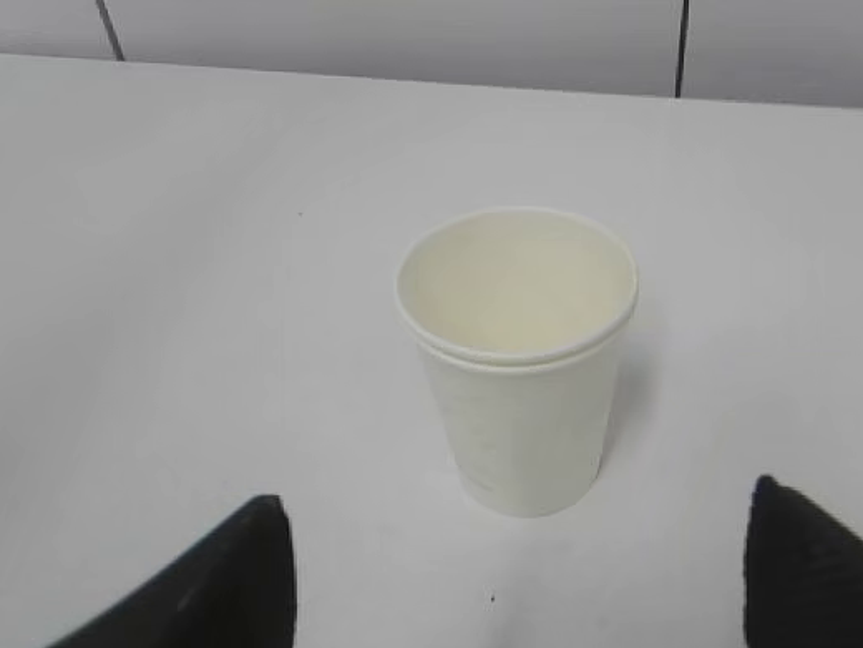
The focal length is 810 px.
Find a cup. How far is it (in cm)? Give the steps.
Location: (516, 298)
Edge pixels: (489, 211), (590, 485)
Span in the image = √((590 − 489)² + (485 − 211)²) = 292 px
Actual span ≈ 10.0 cm
Depth = focal length × actual span / span in the image = 810 × 10.0 / 292 = 27.7 cm
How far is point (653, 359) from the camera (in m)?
0.340
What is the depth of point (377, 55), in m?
0.565
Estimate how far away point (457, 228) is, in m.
0.264
